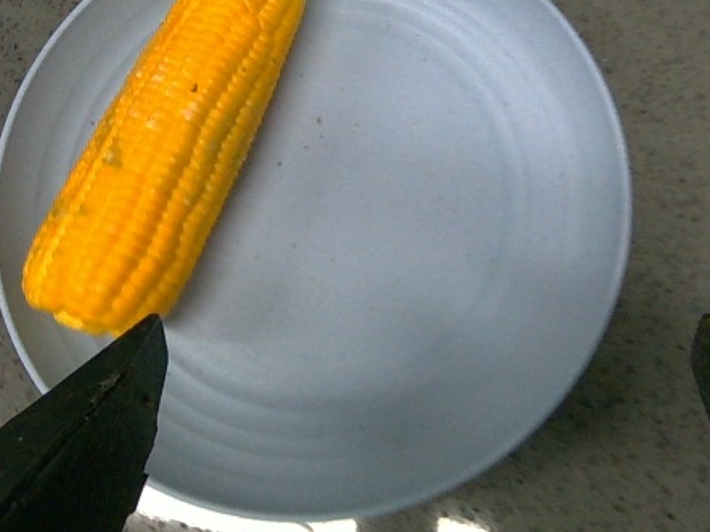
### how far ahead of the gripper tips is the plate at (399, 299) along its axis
Close to 10.6 cm.

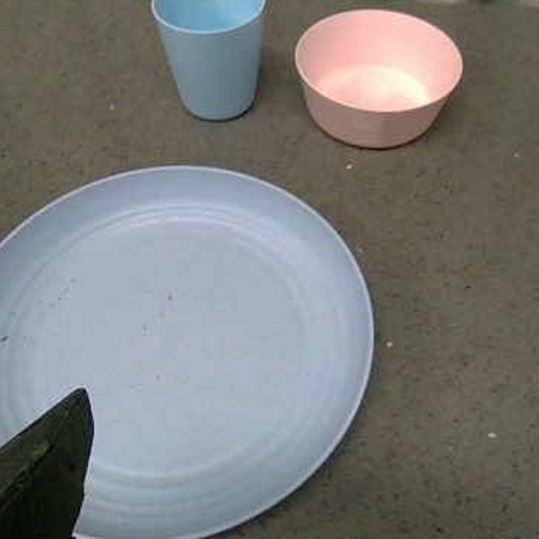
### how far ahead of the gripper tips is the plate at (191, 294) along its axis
Close to 22.3 cm.

